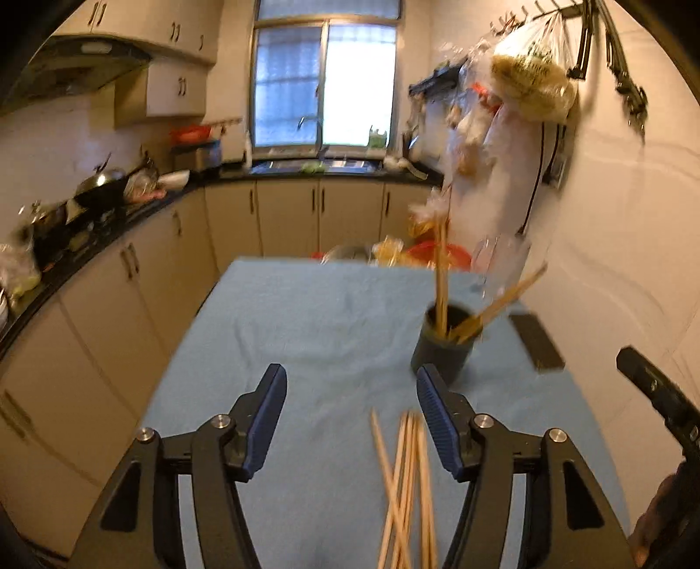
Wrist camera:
As the crow flies, the dark round holder at (x=444, y=344) to the metal strainer at (x=350, y=253) is 29.4in.
Of the blue-covered table at (x=306, y=315) and the metal strainer at (x=350, y=253), the one sitting further away is the metal strainer.
The distance from the camera to the spot at (x=378, y=212) is 58.7in.
The vector from the blue-covered table at (x=306, y=315) to the spot at (x=412, y=481) has a length of 12.6in.
In this image, the depth of the dark round holder at (x=444, y=344) is roughly 12.1in.
Measured from the camera, the spot at (x=483, y=135) is 30.2in away.
The distance between the lens and the spot at (x=204, y=234) is 57.9in.
